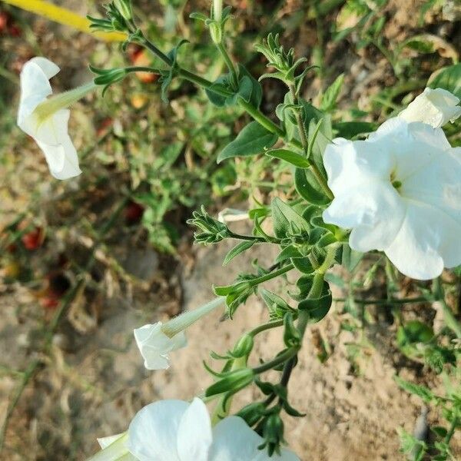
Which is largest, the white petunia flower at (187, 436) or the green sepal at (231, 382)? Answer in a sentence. In the comparison of the white petunia flower at (187, 436) and the green sepal at (231, 382), the larger is the white petunia flower.
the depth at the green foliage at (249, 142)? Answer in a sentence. In this image, the depth of the green foliage at (249, 142) is roughly 45.9cm.
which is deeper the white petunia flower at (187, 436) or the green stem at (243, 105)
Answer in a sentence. Of the white petunia flower at (187, 436) and the green stem at (243, 105), the more distant from the viewpoint is the green stem.
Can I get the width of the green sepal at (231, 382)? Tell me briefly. Edge to edge, the green sepal at (231, 382) spans 0.8cm.
